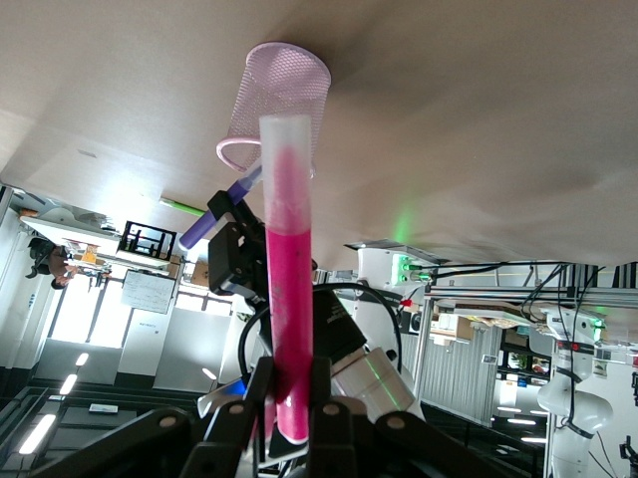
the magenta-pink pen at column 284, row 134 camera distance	0.11 m
